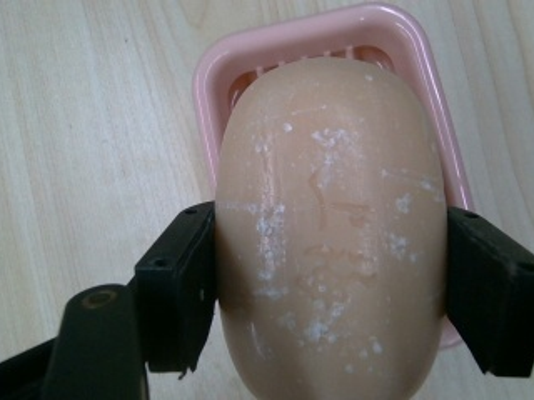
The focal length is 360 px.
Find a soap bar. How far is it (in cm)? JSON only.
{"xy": [331, 235], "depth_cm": 6.9}
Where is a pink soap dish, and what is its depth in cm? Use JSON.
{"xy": [369, 32], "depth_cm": 12.7}
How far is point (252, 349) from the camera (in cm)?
7.4
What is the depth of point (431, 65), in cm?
12.4
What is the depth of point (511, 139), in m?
0.155
